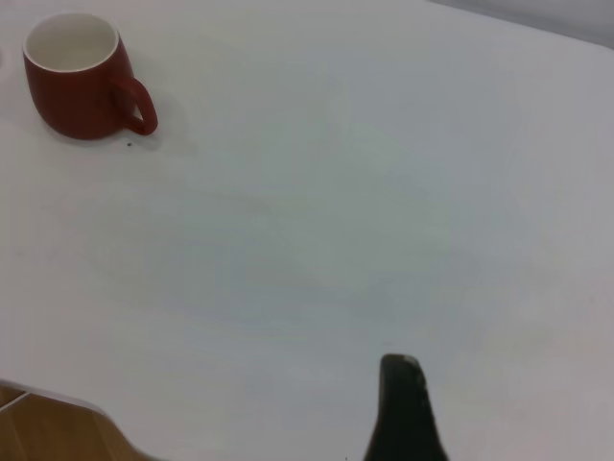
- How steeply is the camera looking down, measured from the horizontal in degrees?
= 58
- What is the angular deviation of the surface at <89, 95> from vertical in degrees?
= 5
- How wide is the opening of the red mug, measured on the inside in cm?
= 7.8
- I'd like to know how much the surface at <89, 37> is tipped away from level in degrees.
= 59
